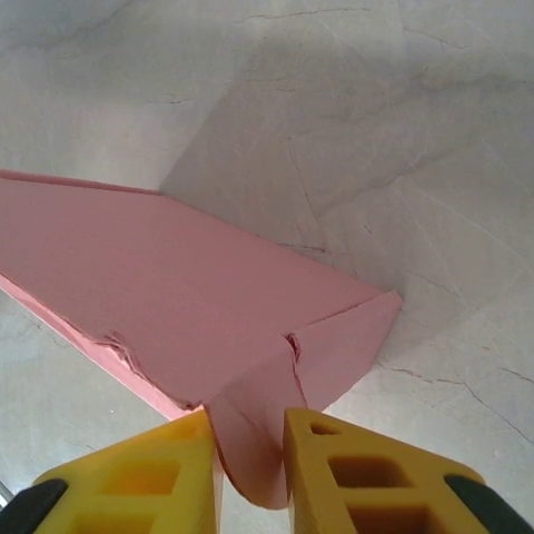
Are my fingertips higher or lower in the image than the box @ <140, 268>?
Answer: Lower
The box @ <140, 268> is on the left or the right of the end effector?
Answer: Left
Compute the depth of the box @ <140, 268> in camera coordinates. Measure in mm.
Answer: 128 millimetres
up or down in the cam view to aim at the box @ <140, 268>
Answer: Up
